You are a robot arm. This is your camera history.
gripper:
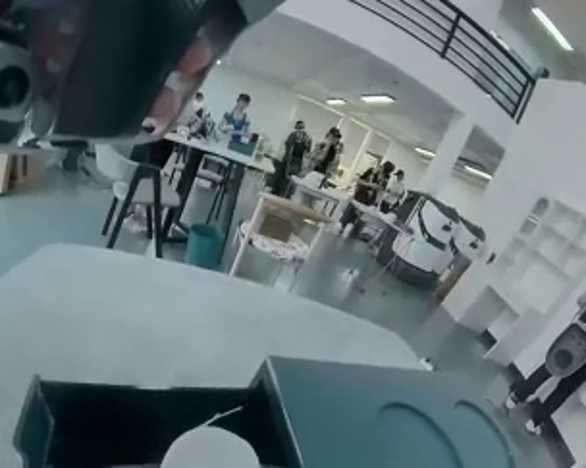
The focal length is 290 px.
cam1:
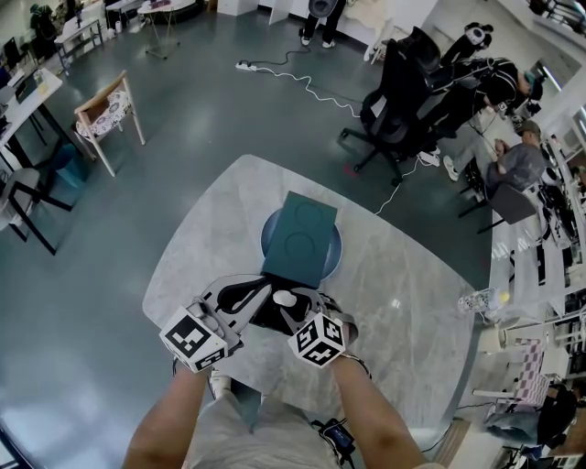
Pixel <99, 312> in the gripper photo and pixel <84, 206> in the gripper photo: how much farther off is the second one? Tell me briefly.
Something like 1.82 meters.
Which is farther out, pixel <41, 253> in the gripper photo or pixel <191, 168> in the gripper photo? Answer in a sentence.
That would be pixel <191, 168> in the gripper photo.
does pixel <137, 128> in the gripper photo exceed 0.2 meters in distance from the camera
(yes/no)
No
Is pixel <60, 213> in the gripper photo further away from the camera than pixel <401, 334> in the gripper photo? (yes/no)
No
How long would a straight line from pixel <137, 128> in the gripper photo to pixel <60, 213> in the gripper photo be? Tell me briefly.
Just about 2.42 meters.
